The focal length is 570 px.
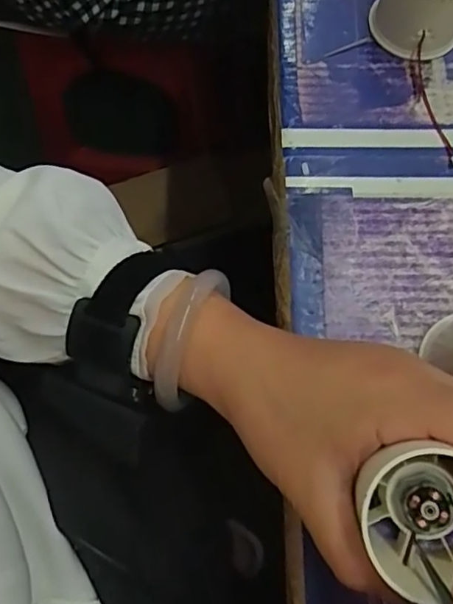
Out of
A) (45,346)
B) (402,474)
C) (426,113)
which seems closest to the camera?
(402,474)

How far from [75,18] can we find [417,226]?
444 mm

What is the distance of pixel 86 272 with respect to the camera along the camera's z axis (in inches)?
10.94

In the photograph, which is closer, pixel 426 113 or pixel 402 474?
pixel 402 474

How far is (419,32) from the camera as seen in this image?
12.72 inches

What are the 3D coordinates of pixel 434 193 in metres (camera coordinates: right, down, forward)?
(0.117, -0.063, 0.320)

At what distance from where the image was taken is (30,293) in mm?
277

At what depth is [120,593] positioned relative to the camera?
1.001ft

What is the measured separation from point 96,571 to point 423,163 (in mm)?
277

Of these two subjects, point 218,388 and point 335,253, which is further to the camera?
point 335,253

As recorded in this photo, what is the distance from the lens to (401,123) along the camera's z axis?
1.089 feet

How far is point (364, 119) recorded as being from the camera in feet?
1.087

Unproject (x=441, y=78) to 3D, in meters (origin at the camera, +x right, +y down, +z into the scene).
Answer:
(0.132, -0.139, 0.339)

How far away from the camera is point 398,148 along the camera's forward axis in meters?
0.327

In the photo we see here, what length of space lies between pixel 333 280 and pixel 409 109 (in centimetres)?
11.9

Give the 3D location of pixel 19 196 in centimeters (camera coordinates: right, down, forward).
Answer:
(-10.5, -5.4, 28.2)

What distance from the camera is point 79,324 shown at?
11.03 inches

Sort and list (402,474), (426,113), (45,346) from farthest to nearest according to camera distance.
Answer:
(426,113) → (45,346) → (402,474)

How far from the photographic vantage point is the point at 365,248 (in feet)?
1.030

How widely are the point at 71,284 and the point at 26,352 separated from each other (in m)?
0.049

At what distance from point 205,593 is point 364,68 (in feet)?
0.995

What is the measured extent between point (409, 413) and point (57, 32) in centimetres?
61.7
